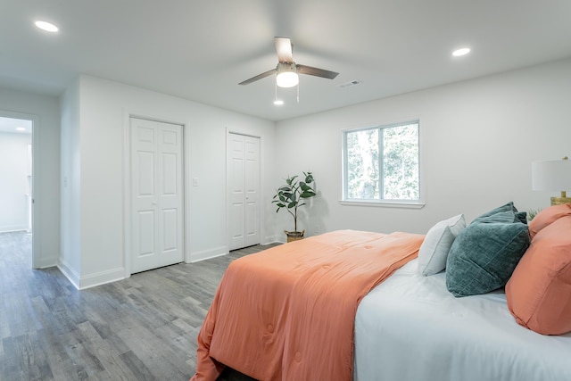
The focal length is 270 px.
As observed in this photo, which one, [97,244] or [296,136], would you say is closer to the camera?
[97,244]

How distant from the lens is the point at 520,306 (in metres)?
1.01

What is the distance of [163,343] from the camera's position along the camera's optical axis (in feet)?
6.60

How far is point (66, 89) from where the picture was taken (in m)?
3.60

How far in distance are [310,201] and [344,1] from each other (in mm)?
3384

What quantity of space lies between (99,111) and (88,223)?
1.35m

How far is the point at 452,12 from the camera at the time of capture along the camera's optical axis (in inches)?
80.2

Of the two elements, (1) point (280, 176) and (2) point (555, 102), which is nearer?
(2) point (555, 102)

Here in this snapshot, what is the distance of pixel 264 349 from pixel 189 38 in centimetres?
252

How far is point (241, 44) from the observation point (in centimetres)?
247

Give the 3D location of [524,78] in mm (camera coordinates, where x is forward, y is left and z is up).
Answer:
(3021, -2700, 1261)

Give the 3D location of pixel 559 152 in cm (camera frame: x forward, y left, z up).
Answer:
(286, -293, 41)

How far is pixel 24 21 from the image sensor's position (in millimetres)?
2113

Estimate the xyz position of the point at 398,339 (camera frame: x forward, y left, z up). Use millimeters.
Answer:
(1082, -457, -604)

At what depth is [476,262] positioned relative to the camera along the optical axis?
1.24m

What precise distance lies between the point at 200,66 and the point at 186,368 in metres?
2.81

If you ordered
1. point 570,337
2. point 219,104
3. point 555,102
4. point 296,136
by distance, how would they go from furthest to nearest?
point 296,136, point 219,104, point 555,102, point 570,337

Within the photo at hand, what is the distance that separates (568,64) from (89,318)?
210 inches

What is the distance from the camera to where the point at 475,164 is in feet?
11.0

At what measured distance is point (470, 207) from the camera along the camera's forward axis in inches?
133

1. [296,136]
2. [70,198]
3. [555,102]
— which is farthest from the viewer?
[296,136]

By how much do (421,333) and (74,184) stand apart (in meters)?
3.96
